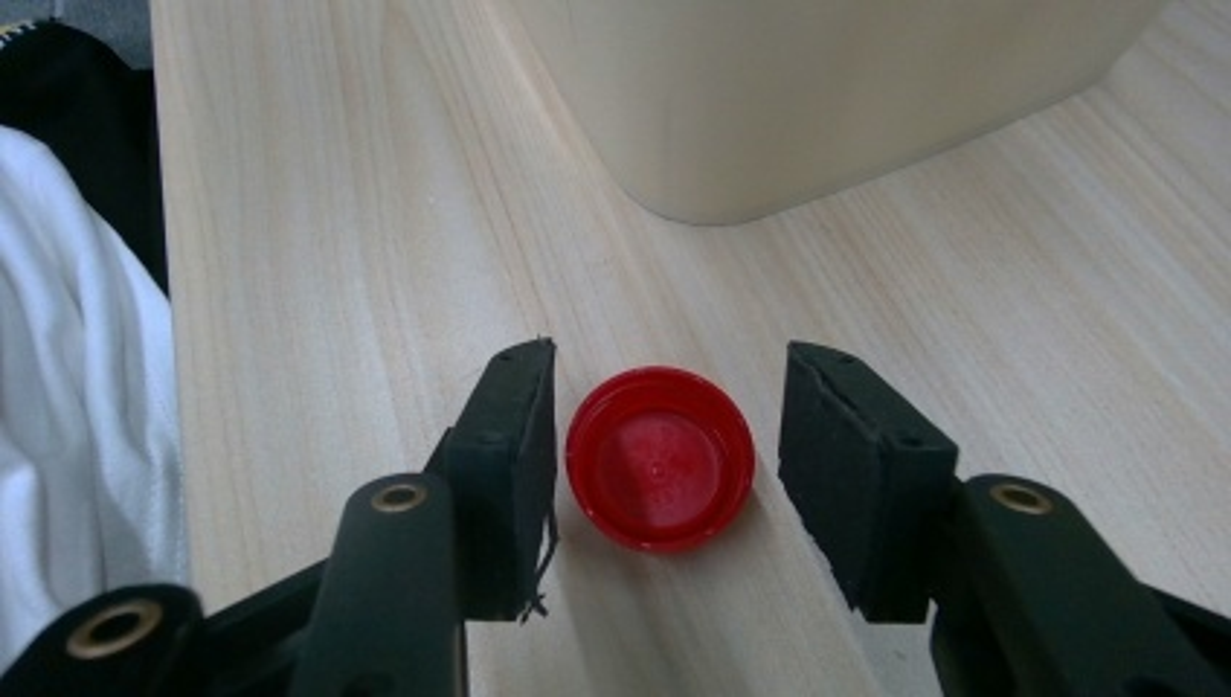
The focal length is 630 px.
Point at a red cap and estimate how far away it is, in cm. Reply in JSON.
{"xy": [660, 457], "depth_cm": 11.7}
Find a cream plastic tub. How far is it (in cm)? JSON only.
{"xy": [750, 103], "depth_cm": 10.9}
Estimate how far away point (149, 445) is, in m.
0.165
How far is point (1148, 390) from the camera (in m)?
0.123
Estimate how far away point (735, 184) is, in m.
0.130
